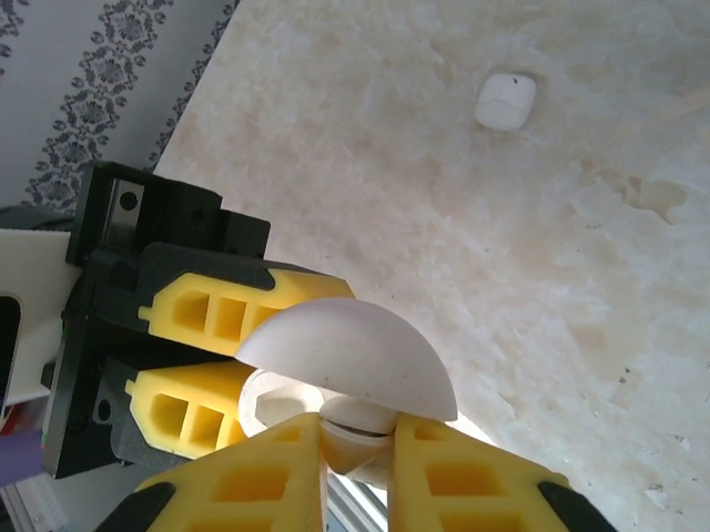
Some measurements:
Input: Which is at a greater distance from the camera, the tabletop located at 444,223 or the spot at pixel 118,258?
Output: The tabletop located at 444,223.
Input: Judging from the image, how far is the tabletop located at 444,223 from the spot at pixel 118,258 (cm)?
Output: 31.4cm.
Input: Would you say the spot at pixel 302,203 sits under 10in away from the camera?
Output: No.
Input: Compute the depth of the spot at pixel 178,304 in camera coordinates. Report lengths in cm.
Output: 11.8cm.
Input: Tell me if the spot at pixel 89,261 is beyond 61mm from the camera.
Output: Yes.
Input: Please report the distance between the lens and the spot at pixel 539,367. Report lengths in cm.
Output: 35.0cm.
